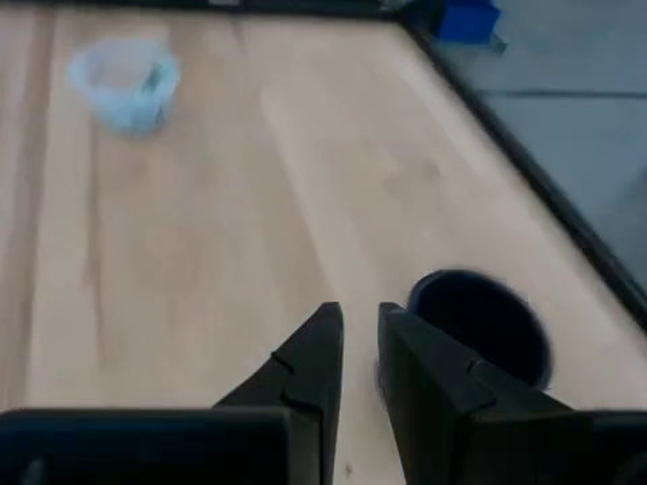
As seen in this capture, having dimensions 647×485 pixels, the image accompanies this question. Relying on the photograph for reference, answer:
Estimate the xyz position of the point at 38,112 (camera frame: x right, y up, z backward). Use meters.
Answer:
(-0.298, 0.136, -0.445)

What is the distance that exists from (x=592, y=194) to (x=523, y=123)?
56.0 centimetres

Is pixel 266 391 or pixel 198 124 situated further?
pixel 198 124

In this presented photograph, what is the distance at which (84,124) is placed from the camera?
1.474ft

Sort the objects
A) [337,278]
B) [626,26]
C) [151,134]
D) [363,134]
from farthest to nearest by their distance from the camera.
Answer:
1. [626,26]
2. [363,134]
3. [151,134]
4. [337,278]

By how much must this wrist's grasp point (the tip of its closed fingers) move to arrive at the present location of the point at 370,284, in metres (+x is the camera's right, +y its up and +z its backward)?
(0.034, -0.020, -0.294)

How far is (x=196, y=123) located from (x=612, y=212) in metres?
2.203

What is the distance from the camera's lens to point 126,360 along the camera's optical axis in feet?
1.021

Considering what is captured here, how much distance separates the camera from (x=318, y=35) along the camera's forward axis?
68.4 cm

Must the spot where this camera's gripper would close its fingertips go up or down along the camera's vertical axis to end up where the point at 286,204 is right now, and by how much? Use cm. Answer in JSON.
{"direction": "up", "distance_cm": 5.8}

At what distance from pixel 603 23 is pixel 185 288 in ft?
14.601

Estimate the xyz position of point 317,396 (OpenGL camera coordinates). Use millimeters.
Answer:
(-1, -22, -61)

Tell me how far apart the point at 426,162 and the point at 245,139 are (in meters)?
0.222

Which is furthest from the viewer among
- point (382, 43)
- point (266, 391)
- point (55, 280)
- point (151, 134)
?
point (382, 43)

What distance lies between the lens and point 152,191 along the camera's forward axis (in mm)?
414

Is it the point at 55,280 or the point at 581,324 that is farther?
the point at 581,324

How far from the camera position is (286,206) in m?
0.442

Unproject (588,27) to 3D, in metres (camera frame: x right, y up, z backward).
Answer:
(2.120, 1.724, -3.511)

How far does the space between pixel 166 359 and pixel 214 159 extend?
0.225 meters

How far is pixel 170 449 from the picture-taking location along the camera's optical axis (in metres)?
0.035

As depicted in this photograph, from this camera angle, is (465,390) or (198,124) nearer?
(465,390)

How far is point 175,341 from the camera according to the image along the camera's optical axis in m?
0.329

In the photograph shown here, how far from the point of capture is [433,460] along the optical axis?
0.226ft

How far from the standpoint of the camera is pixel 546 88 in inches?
106.32

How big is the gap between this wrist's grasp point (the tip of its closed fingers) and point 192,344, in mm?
253

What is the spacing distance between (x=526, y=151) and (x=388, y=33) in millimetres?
327

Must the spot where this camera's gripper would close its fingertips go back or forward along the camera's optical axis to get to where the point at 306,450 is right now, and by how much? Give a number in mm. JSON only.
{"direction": "back", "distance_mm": 66}
